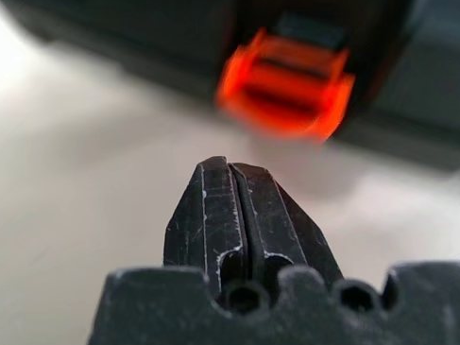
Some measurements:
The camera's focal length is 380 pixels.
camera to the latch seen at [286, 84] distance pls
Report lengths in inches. 3.4 in
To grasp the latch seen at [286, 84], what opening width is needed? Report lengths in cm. 2.9 cm
